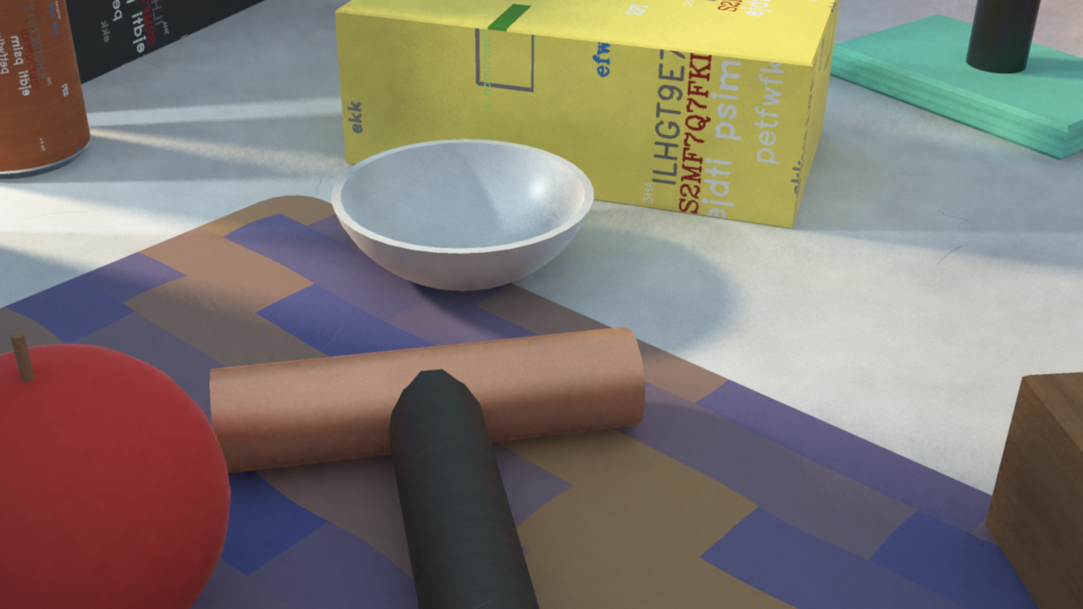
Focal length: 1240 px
Prompt: Please compare the hammer located at (436, 437) and the box located at (604, 91) and say which is nearer to the camera. Answer in JSON.
Response: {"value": "hammer"}

Prompt: Tell me whether the bowl located at (462, 210) is closer to the camera than pixel (1016, 3). Answer in JSON.
Response: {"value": true}

Prompt: Which of pixel (895, 473) and pixel (84, 333) is the camera farther from? Answer in JSON.
Response: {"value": "pixel (84, 333)"}

Prompt: Does pixel (408, 52) appear closer to the camera than pixel (97, 403) in this picture? Answer in JSON.
Response: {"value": false}

Prompt: Estimate depth: pixel (742, 580). Give it in millimetres. Answer in JSON.
Response: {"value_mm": 289}

